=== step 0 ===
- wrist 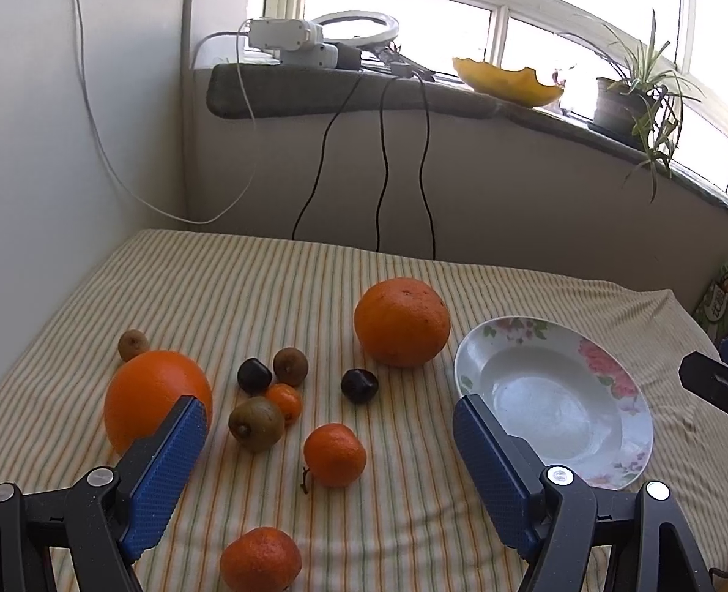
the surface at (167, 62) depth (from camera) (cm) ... 38.8
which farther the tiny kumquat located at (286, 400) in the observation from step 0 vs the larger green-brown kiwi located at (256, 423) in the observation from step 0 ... tiny kumquat
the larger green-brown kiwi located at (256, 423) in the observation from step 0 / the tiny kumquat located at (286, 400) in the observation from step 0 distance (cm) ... 3.4
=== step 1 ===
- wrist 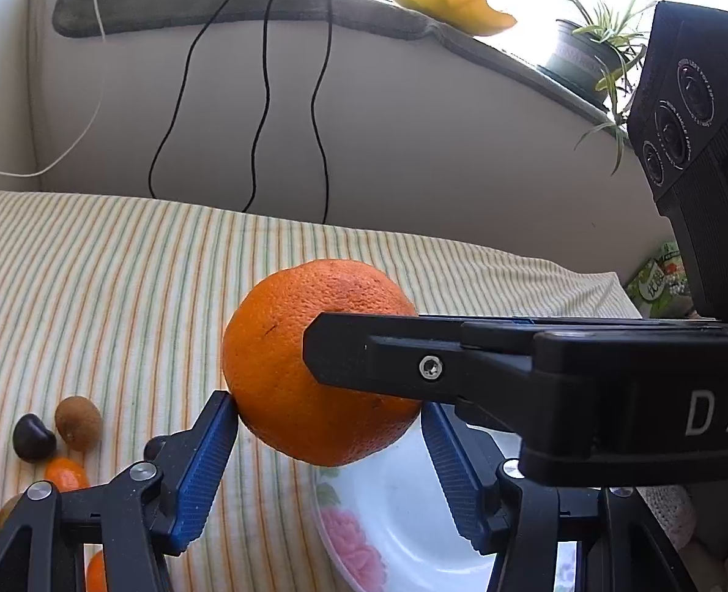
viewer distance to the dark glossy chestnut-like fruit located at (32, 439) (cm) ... 11.3
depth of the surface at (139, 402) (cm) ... 16.3
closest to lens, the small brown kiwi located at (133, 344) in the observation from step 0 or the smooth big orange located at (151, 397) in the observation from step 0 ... smooth big orange
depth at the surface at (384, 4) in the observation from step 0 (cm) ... 96.3
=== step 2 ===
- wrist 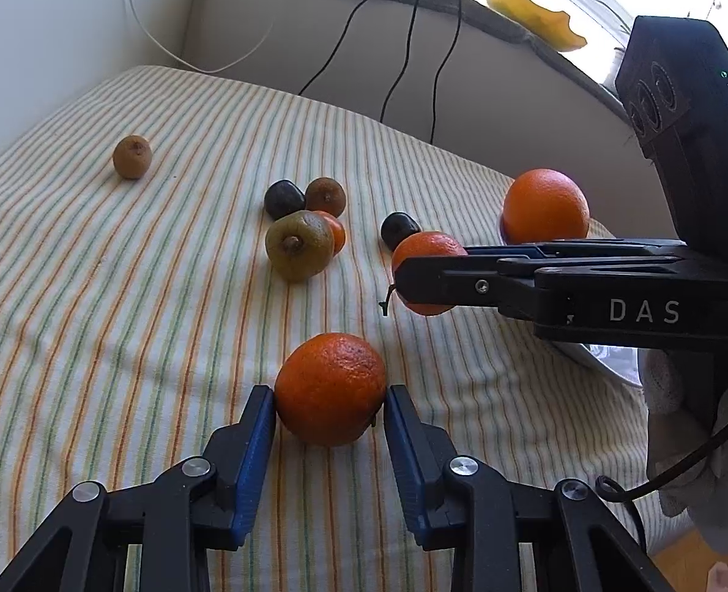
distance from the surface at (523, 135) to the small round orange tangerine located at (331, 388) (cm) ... 58.1
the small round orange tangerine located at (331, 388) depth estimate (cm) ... 10.8
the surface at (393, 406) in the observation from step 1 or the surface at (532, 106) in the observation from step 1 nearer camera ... surface at (393, 406) in the observation from step 1
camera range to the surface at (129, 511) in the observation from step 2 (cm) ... 5.8
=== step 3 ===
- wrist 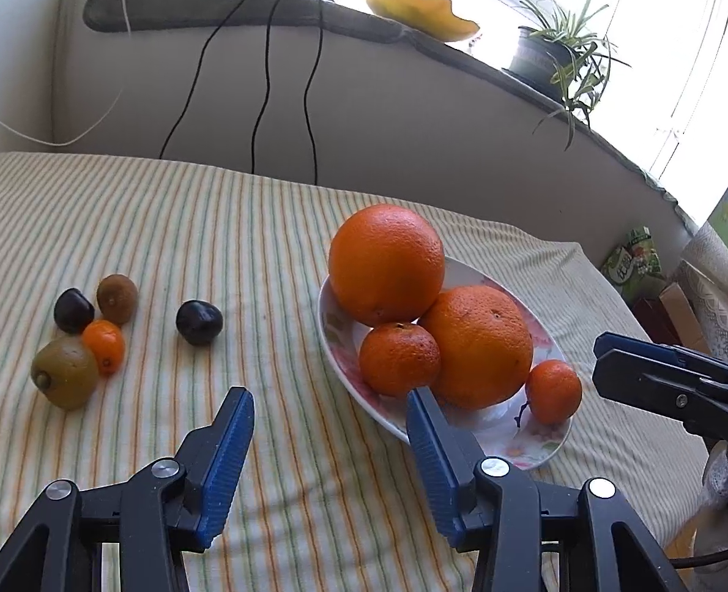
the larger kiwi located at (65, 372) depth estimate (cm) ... 11.7
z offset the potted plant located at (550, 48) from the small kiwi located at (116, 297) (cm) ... 27.7
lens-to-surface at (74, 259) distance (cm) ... 19.0
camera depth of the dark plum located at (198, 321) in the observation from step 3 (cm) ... 17.9
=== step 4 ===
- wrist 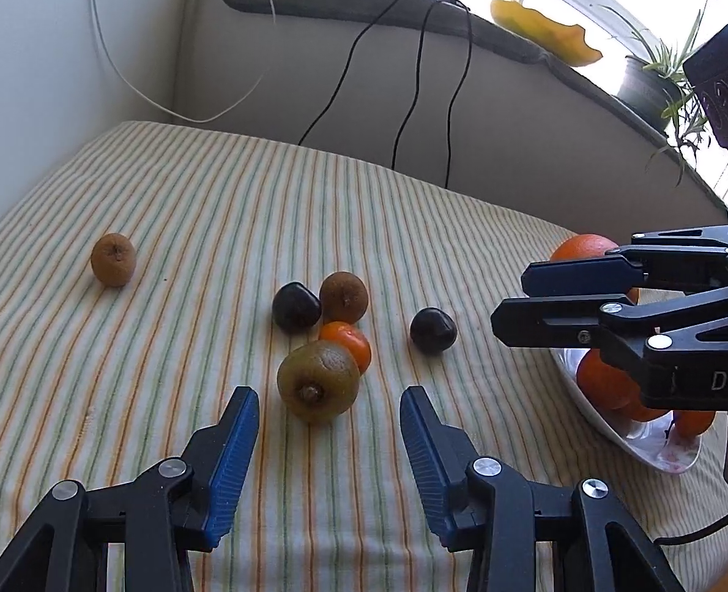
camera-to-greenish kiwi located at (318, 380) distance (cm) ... 13.1
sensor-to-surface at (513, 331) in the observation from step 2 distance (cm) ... 22.2
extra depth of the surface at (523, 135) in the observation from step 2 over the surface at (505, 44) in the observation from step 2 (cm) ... 10.8
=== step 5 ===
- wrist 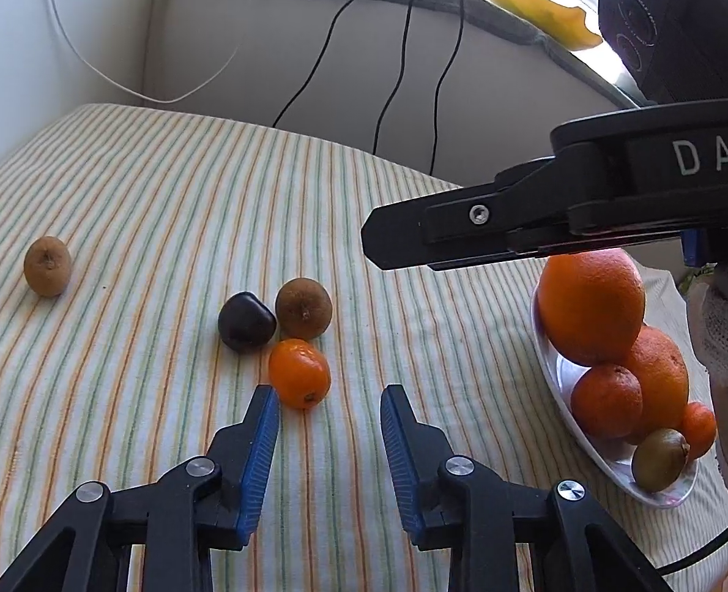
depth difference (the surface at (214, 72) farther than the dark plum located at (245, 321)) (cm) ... 21.6
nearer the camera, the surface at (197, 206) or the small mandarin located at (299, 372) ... small mandarin located at (299, 372)
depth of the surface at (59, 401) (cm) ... 10.1
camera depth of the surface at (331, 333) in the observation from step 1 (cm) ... 8.9
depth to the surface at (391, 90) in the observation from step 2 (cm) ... 47.1
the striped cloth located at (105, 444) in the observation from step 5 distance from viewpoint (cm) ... 10.1
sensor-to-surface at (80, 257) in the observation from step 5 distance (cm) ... 14.5
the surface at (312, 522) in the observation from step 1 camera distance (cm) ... 15.5
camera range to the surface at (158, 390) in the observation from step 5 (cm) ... 12.3
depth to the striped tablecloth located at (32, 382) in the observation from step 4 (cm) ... 10.8
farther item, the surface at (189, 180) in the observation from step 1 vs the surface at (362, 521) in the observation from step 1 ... surface at (189, 180) in the observation from step 1
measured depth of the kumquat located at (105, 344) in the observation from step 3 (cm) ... 14.8
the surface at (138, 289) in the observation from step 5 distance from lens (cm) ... 14.8
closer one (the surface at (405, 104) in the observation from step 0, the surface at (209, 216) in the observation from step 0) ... surface at (405, 104) in the observation from step 0
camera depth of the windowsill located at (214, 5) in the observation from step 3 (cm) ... 32.1
